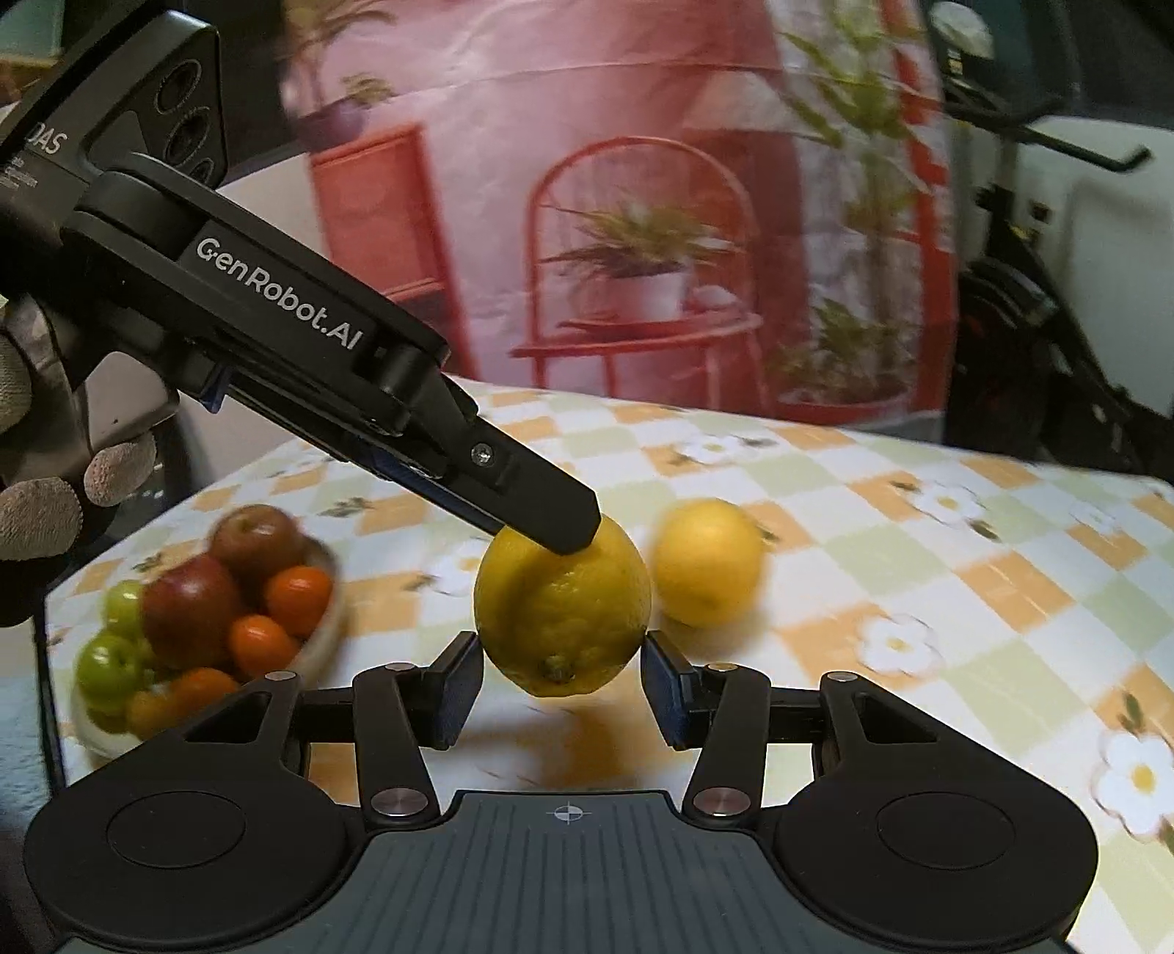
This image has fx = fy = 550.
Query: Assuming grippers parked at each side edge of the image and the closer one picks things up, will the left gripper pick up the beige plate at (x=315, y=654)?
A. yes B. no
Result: A
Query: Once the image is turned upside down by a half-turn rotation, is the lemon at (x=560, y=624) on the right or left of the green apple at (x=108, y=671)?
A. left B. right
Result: A
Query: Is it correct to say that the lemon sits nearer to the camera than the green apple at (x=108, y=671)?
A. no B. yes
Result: B
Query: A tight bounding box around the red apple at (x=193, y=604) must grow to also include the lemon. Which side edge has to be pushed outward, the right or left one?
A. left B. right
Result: B
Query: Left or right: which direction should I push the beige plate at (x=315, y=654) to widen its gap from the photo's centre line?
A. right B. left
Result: B
